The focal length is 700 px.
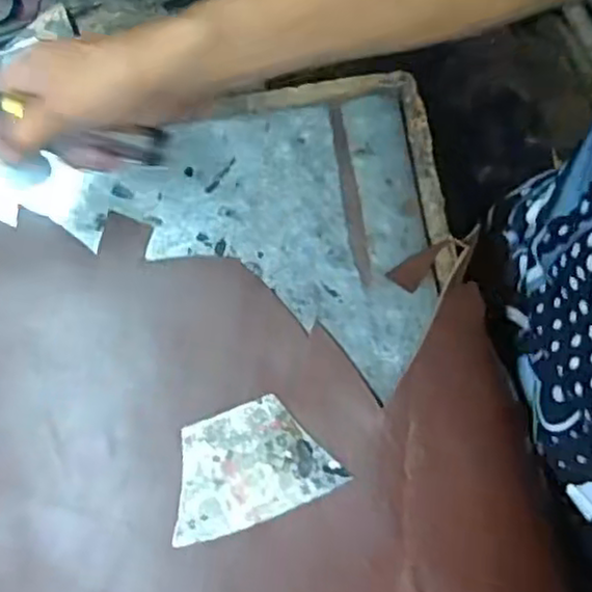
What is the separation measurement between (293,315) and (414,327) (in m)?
0.085

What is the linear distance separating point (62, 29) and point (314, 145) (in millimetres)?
235

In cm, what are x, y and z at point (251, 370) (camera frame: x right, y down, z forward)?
(-3.4, 5.0, 50.4)

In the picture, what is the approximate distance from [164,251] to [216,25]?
18.6 centimetres

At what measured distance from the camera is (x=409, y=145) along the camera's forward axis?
1.734ft

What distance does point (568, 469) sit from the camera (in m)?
0.464

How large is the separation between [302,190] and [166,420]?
0.191 m

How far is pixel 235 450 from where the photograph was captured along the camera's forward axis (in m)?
0.496

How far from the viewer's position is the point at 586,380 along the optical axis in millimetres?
407

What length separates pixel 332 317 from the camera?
0.511 metres

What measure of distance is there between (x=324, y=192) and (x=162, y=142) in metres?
0.134

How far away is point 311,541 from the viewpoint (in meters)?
0.497

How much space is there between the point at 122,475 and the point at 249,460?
8.8 centimetres

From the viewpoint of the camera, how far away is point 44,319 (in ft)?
1.630

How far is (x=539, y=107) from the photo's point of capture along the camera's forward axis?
5.076ft

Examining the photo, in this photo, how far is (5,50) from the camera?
0.542 metres

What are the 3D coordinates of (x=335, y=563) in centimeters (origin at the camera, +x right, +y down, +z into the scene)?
(2.2, 17.2, 49.7)

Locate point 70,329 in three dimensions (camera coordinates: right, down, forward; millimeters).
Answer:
(-164, 23, 496)
